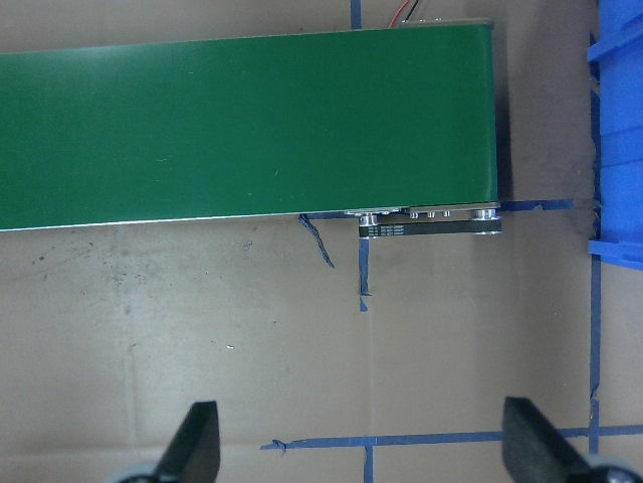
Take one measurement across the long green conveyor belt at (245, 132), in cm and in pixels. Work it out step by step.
True size ≈ 14.7 cm
Edge pixels: (240, 40), (250, 214)
Size in pixels = sqrt((250 - 240)^2 + (214 - 40)^2) = 174 px
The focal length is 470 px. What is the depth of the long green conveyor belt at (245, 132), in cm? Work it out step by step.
Depth = focal length * true size / size in pixels = 470 * 14.7 / 174 = 39.7 cm
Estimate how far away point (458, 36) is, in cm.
39.3
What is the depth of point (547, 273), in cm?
47.9
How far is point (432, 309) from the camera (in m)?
0.48
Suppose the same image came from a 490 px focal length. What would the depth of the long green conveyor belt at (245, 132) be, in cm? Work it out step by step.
Depth = focal length * true size / size in pixels = 490 * 14.7 / 174 = 41.4 cm
